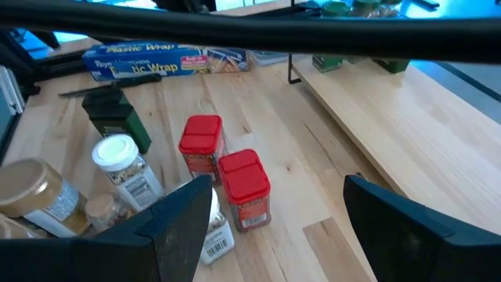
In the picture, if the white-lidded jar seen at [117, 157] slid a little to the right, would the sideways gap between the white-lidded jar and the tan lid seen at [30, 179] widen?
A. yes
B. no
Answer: A. yes
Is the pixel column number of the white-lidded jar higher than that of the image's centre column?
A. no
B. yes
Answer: A. no
